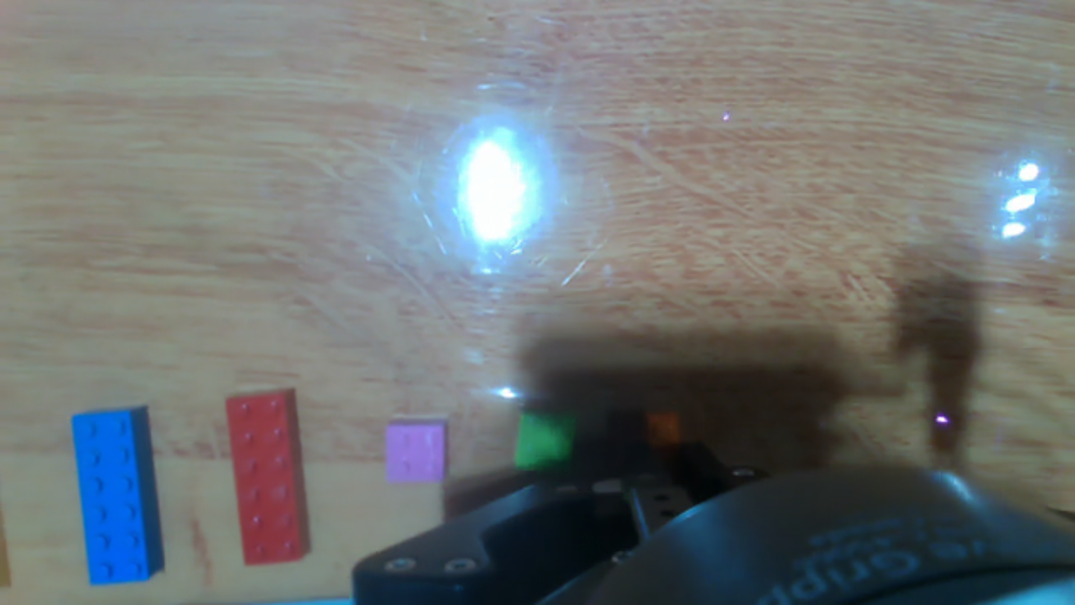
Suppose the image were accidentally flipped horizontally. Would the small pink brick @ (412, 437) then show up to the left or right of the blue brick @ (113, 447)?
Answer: left
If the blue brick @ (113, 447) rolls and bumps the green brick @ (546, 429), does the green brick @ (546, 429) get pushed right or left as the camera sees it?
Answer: right
